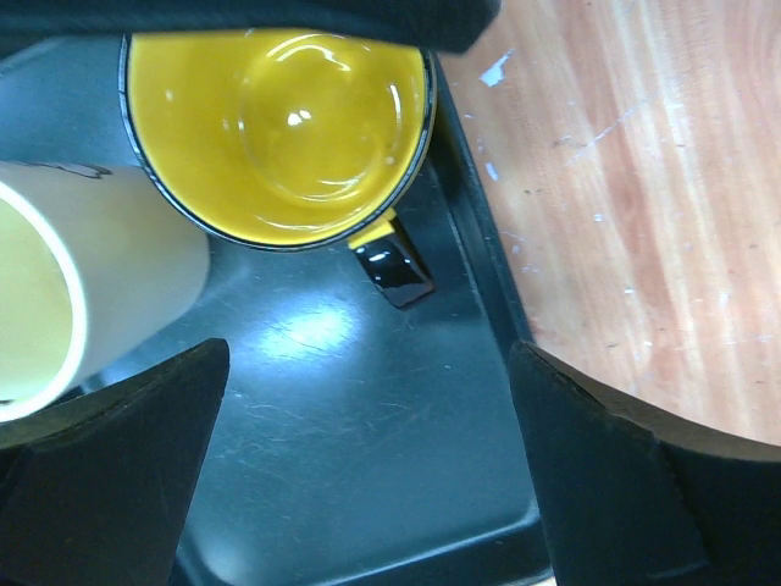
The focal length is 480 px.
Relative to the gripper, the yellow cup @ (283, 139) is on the left.
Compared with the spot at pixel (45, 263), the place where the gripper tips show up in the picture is lower.
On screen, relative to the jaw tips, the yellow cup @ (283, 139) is higher.
